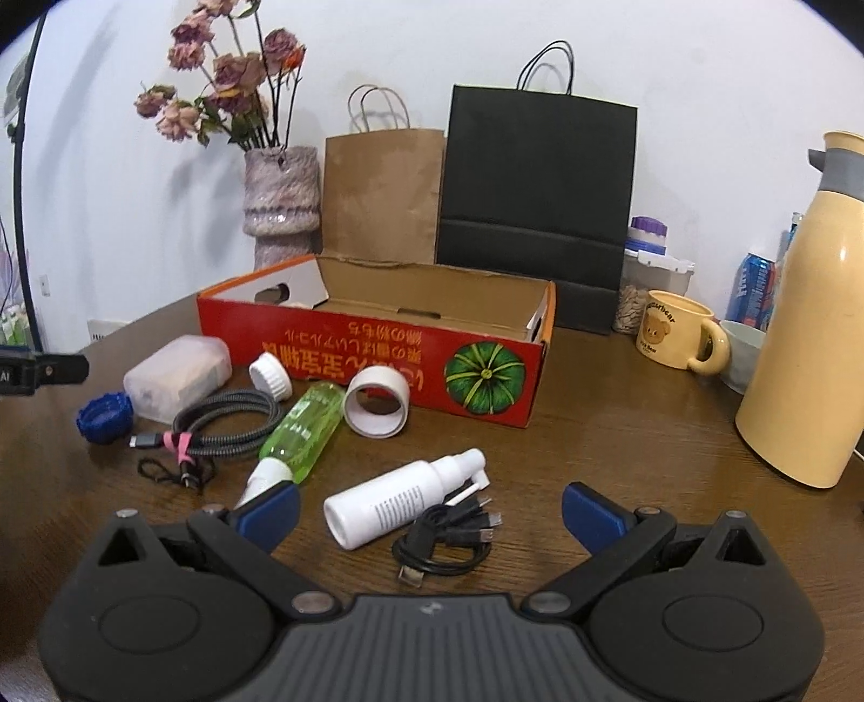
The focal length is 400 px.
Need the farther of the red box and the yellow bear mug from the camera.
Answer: For the red box versus the yellow bear mug, the deeper object is the yellow bear mug.
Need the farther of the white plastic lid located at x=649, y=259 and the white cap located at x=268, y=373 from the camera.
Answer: For the white plastic lid located at x=649, y=259 versus the white cap located at x=268, y=373, the deeper object is the white plastic lid.
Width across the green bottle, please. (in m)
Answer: The green bottle measures 0.031 m across.
